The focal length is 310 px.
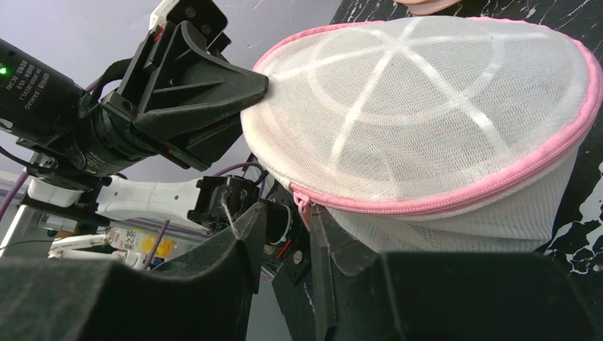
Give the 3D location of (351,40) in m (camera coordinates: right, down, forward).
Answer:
(0.026, -0.070, 0.161)

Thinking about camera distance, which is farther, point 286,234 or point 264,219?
point 286,234

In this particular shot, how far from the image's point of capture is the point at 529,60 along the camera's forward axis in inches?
4.55

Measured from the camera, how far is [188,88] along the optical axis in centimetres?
18.8

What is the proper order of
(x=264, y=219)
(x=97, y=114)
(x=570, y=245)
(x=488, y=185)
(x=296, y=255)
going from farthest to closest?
(x=296, y=255) > (x=97, y=114) > (x=570, y=245) > (x=264, y=219) > (x=488, y=185)

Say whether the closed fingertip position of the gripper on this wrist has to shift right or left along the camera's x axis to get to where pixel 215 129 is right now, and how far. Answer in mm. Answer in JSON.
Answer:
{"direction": "left", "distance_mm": 45}

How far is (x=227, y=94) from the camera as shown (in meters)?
0.174

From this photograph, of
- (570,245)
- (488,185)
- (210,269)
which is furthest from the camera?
(570,245)

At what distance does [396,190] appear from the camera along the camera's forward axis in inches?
4.65

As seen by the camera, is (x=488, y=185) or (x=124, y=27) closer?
(x=488, y=185)

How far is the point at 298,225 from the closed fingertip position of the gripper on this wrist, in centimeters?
32.3

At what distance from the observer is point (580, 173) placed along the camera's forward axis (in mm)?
203

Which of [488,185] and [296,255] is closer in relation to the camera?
[488,185]

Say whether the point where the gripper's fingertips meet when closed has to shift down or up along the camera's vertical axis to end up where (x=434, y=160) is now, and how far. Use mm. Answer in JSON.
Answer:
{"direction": "up", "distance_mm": 22}

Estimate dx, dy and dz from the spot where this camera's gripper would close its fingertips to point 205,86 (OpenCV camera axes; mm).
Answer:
(-51, -70, 37)

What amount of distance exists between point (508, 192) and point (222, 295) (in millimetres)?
100

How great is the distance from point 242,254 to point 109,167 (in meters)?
0.228

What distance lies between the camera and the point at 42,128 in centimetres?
21.7

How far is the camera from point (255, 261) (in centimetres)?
12.2

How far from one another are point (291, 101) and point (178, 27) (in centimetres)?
13.2

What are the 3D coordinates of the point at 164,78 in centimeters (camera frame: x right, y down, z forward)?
(-9.0, -6.2, 20.1)

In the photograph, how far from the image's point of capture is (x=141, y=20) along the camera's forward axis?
55.2cm

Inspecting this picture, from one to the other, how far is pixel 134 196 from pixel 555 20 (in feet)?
1.769

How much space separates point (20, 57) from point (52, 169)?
10.2 cm

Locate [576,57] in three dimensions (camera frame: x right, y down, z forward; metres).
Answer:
(0.103, -0.044, 0.115)

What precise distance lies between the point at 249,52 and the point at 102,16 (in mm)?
262

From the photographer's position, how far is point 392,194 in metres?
0.118
